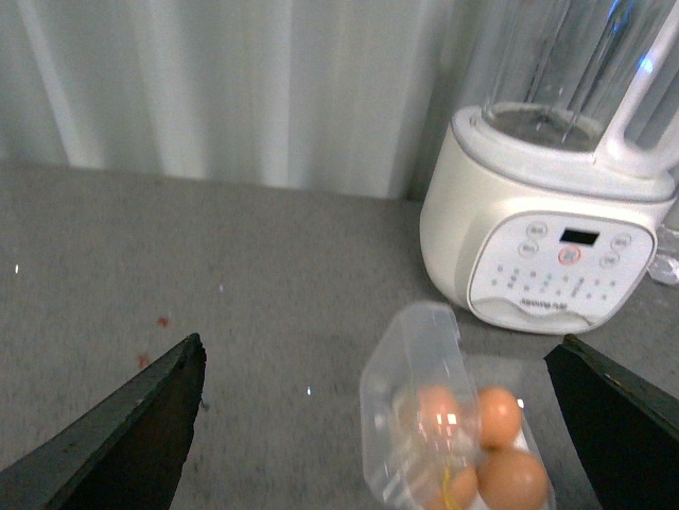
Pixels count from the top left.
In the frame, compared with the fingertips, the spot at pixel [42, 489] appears lower.
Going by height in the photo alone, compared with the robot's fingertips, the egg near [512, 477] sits lower.
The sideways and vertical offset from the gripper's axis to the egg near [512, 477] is 9.9 cm right and 17.7 cm down.
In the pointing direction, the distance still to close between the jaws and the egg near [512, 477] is 8.1 cm.
